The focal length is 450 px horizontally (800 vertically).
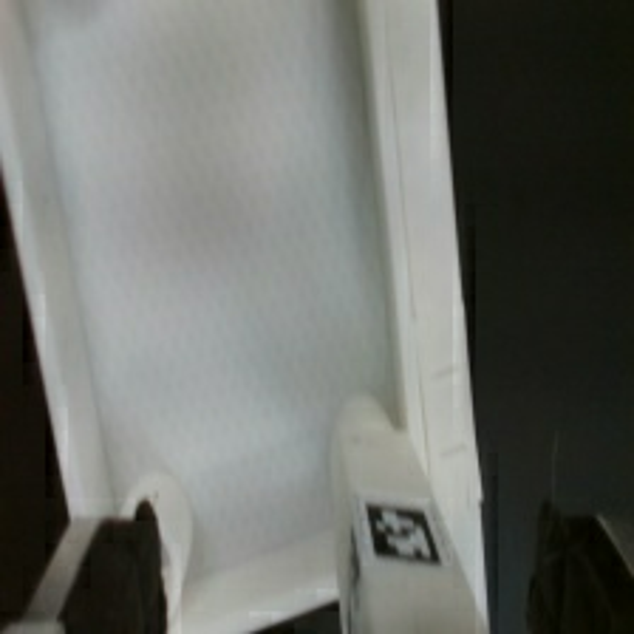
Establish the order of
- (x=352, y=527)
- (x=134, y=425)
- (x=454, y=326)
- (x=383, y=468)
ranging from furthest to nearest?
(x=134, y=425) → (x=454, y=326) → (x=383, y=468) → (x=352, y=527)

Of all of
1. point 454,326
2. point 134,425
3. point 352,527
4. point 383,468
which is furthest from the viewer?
point 134,425

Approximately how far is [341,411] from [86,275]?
122 millimetres

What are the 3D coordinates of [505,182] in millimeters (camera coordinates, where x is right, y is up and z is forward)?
(86, 34, 211)

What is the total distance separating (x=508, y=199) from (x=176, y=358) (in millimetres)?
162

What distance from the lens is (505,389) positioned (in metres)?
0.222

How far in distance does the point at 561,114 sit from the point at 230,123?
0.153 metres

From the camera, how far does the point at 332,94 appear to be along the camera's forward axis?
20.1 cm

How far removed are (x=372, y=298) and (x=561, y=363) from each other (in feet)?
0.319

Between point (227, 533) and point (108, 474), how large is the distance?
5.8 centimetres

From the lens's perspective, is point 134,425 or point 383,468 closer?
point 383,468

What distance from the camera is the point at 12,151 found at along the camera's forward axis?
6.78 inches

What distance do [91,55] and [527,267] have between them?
20.6 centimetres

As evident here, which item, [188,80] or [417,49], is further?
[188,80]

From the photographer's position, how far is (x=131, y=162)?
7.85 inches

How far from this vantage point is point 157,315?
0.208m

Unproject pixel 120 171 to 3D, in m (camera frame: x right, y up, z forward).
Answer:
(-0.089, 0.035, 0.200)

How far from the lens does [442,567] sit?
0.131 m

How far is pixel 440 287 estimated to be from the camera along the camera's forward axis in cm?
18.9

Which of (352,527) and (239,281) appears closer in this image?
(352,527)

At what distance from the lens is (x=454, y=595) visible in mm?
124

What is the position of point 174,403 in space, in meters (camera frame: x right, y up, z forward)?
(-0.070, -0.024, 0.213)

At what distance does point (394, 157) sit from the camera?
0.593ft
